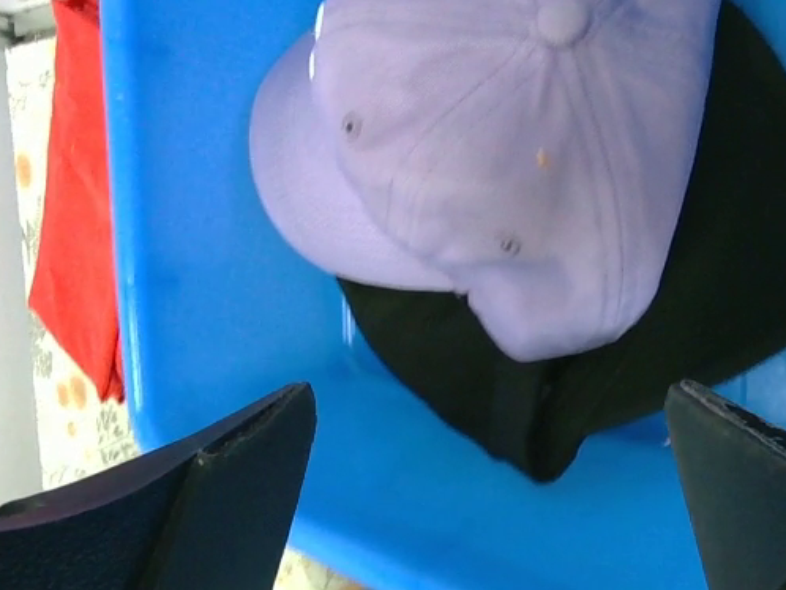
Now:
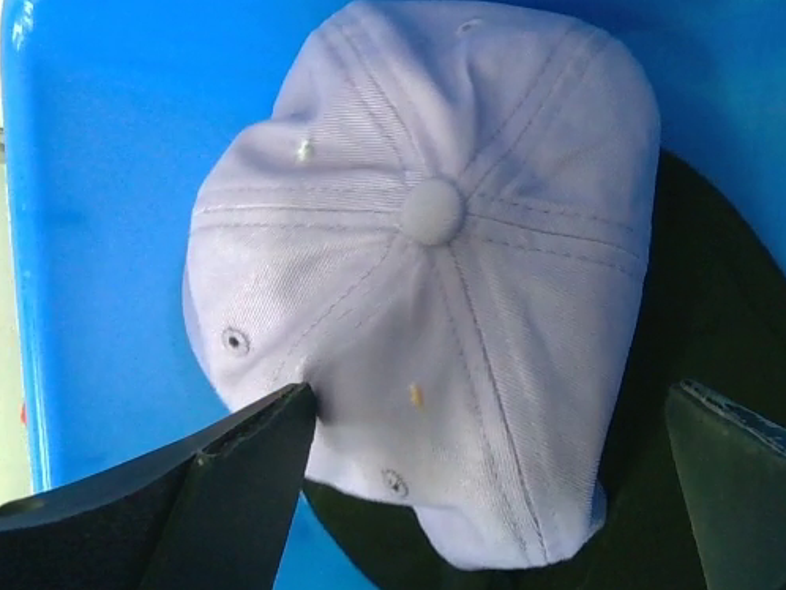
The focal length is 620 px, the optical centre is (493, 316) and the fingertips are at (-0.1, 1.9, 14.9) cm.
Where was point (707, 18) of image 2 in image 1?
out of view
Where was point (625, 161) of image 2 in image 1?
[702, 2]
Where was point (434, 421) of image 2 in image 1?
[555, 180]
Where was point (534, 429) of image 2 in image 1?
[633, 189]
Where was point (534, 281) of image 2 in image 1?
[636, 81]
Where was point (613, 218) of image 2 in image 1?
[693, 41]
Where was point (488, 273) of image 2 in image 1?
[602, 71]
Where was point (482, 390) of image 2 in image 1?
[595, 157]
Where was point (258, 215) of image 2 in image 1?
[399, 15]
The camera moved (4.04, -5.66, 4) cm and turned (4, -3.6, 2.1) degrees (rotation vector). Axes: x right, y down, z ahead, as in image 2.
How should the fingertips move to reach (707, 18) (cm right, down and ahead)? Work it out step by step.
Match in image 1: out of view, so can't triangulate
Depth by eye: about 19.5 cm
Right of the camera = (x - centre x) * depth / focal length = (707 - 493) * 19.5 / 620 = 6.7 cm
Down from the camera = (y - centre y) * depth / focal length = (18 - 316) * 19.5 / 620 = -9.4 cm
From the fingertips = (right, down, depth) - fingertips = (6.7, -9.4, 19.5) - (-0.1, 1.9, 14.9) = (6.8, -11.3, 4.6) cm
Would the fingertips close on that exact spot? no
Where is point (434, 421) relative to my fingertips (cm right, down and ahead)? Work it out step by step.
Match in image 1: (555, 180)
Lens distortion: small
Without the rotation = (555, 180) rotated by (-4, 3.6, -2.1) degrees = (589, 221)
Parallax in y = 221 - 421 = -200 px
Pixels from centre = 221 - 316 = -95 px
Depth = (focal length * move down - pixels from centre * move ahead) / parallax = (620 * (-5.66) - (-95) * 4) / (-200) = (-3509.2 - (-380)) / (-200) = -3129.2 / (-200) = 15.6 cm
Right of the camera = (x - centre x) * depth / focal length = (434 - 493) * 15.6 / 620 = -1.5 cm
Down from the camera = (y - centre y) * depth / focal length = (421 - 316) * 15.6 / 620 = 2.6 cm
From the fingertips = (right, down, depth) - fingertips = (-1.5, 2.6, 15.6) - (-0.1, 1.9, 14.9) = (-1.4, 0.7, 0.7) cm
Would the fingertips close on that exact spot? maybe
